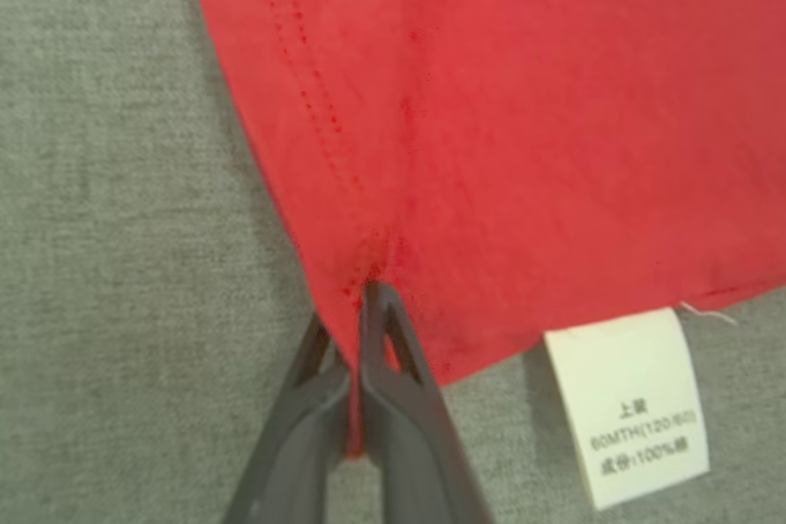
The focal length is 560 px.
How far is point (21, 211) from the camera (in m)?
0.089
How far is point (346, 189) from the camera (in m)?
0.099
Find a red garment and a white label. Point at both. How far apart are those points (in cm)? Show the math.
Red garment: pixel (636, 74), depth ≈ 12.0 cm
White label: pixel (621, 359), depth ≈ 10.1 cm
Gap across the image ≈ 5.9 cm
Depth gap = 12.0 - 10.1 = 1.9 cm
Straight-line distance = sqrt(gap across the image^2 + depth gap^2) = sqrt(5.9^2 + 1.9^2) = 6.2 cm
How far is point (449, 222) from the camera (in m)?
0.105
